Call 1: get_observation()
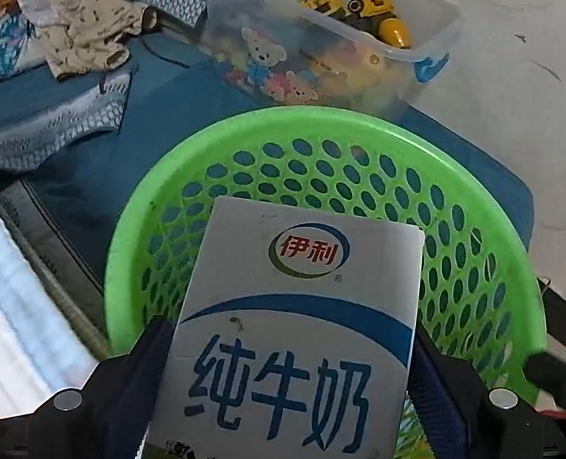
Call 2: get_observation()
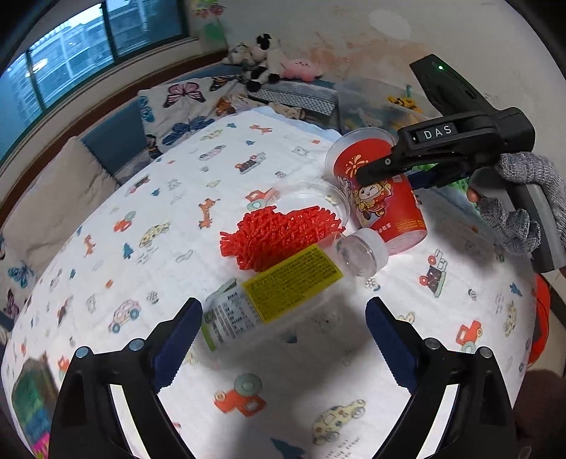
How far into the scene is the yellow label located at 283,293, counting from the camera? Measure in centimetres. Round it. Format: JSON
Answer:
{"result_cm": 14}
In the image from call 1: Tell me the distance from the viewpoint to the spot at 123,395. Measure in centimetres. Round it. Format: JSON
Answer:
{"result_cm": 8}
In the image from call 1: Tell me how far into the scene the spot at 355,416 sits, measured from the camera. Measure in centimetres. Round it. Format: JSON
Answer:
{"result_cm": 9}
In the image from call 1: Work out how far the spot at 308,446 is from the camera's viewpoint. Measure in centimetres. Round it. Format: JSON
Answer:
{"result_cm": 9}
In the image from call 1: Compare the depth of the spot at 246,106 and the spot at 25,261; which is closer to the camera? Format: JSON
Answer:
{"result": "spot at 25,261"}
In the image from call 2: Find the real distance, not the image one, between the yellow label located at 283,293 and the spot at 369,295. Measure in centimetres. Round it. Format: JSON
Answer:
{"result_cm": 9}
